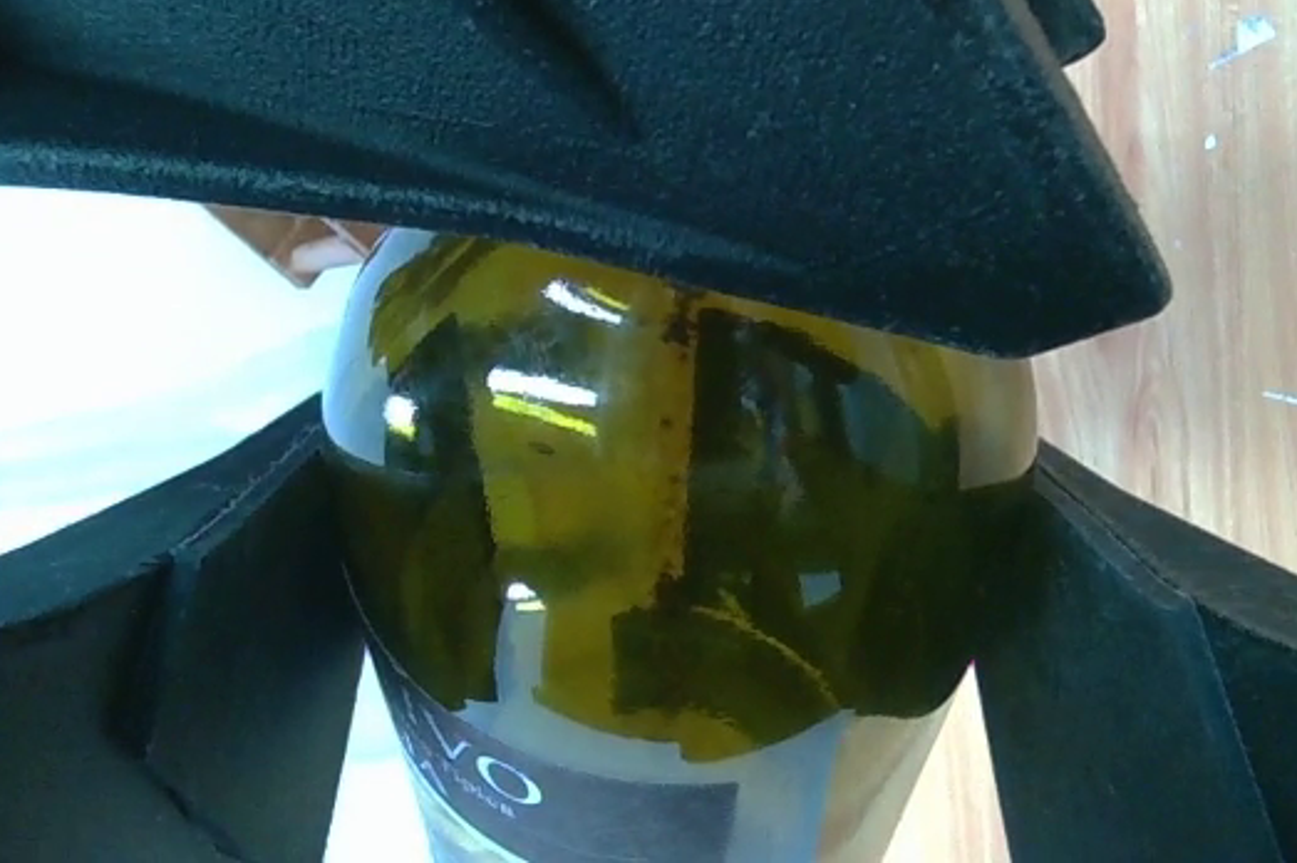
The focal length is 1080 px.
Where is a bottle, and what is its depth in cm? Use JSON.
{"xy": [678, 484], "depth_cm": 9.1}
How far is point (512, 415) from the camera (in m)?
0.094
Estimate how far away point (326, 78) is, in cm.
6.3
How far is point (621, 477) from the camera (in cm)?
9.2
